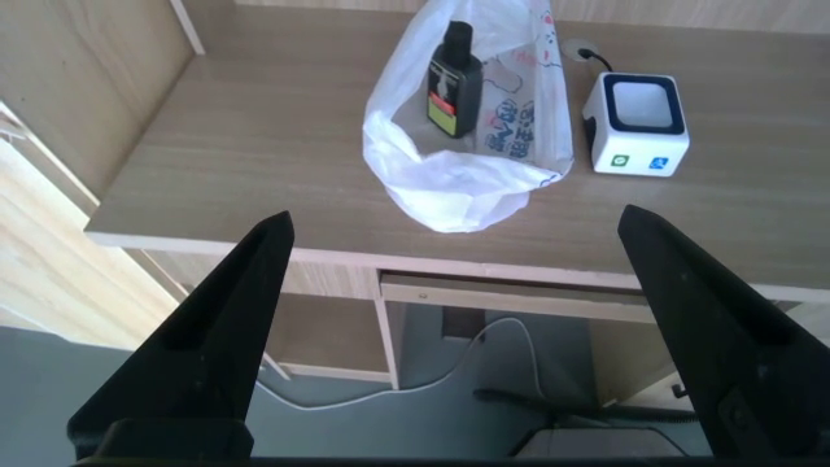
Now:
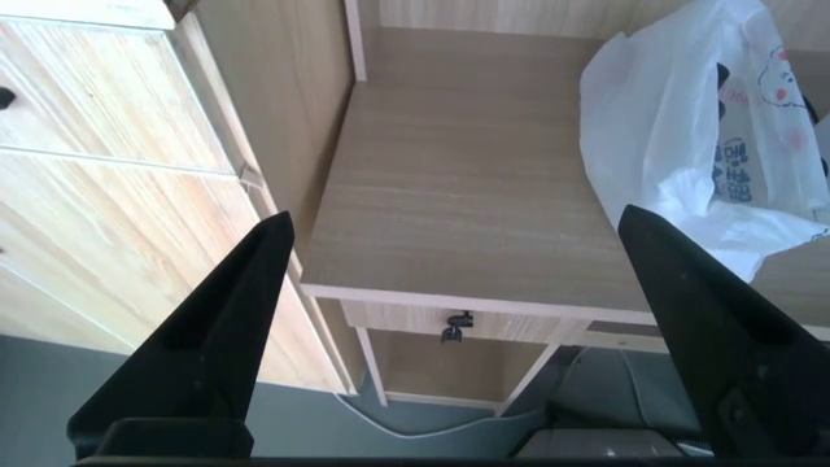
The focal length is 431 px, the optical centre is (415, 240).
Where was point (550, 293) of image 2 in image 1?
[309, 238]
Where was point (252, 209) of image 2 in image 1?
[26, 161]
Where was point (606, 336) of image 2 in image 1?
[407, 289]
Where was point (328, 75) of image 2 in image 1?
[146, 46]
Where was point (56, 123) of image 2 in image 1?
out of view
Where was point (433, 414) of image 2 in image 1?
[336, 387]
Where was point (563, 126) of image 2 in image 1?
hidden
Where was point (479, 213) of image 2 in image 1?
[268, 169]
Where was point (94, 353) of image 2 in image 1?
[20, 330]
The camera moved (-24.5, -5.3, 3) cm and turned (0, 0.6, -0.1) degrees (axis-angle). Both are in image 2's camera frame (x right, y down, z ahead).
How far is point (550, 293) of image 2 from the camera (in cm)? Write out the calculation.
Same point in image 1: (309, 238)
Lens distortion: small
With the camera's turn undone = (309, 238) rotated by (0, -0.6, 0.1) degrees = (304, 238)
Shift in x = 304 - 550 = -246 px
Pixels from centre = 304 - 415 = -111 px
Depth = (focal length * move right - pixels from centre * move ahead) / shift = (431 * (-24.5) - (-111) * 3) / (-246) = (-10559.5 - (-333)) / (-246) = -10226.5 / (-246) = 41.6 cm
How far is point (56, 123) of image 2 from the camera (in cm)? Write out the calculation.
Same point in image 1: out of view, so can't triangulate
Estimated depth: about 33.0 cm
